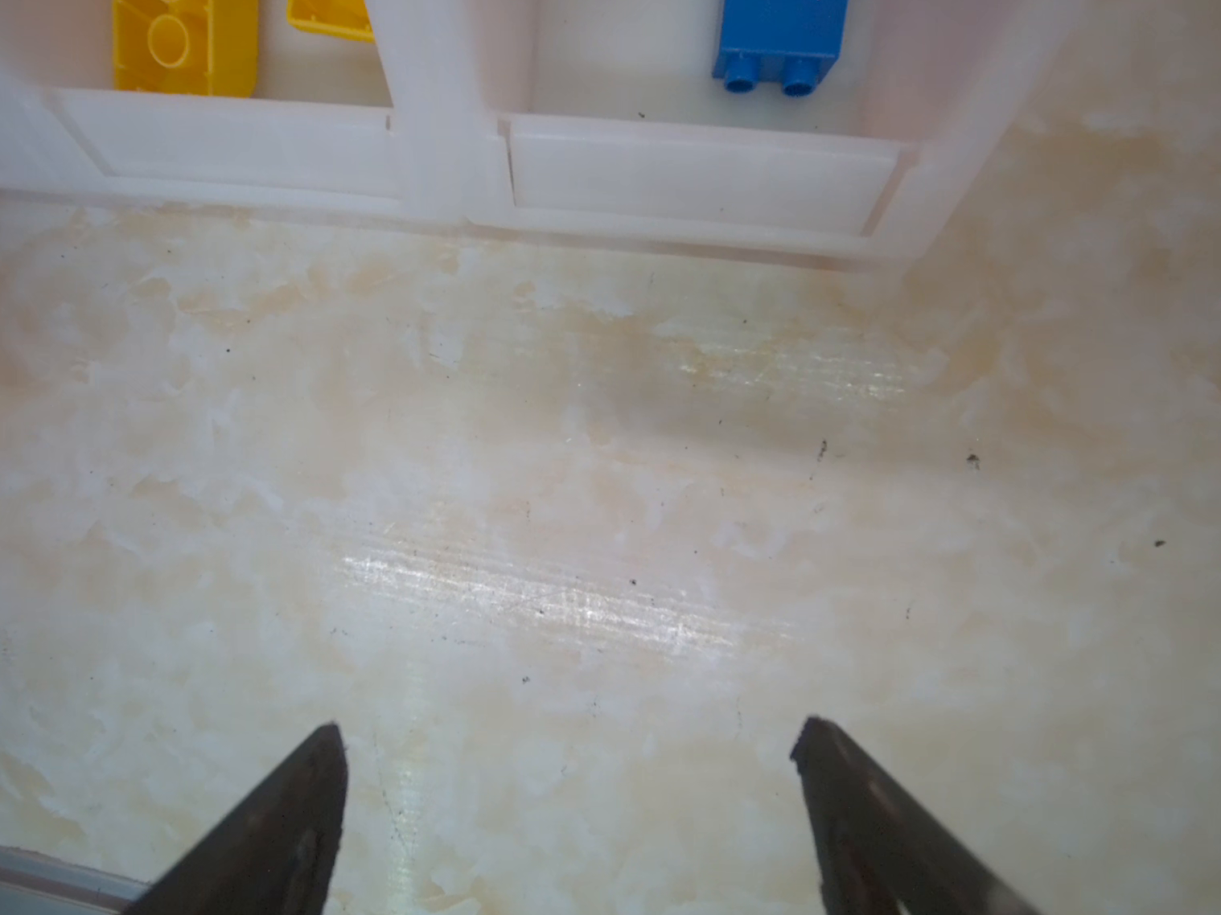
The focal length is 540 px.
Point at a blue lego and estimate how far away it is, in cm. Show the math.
Location: (782, 26)
Opposite edges: (720, 33), (841, 42)
Size in the image = sqrt((841 - 720)^2 + (42 - 33)^2) = 121 px
True size: about 3.1 cm
Distance from the camera = focal length * true size / size in the image = 540 * 3.1 / 121 = 13.8 cm
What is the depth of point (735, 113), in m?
0.162
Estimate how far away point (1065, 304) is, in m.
0.161
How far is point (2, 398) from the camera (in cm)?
21.0
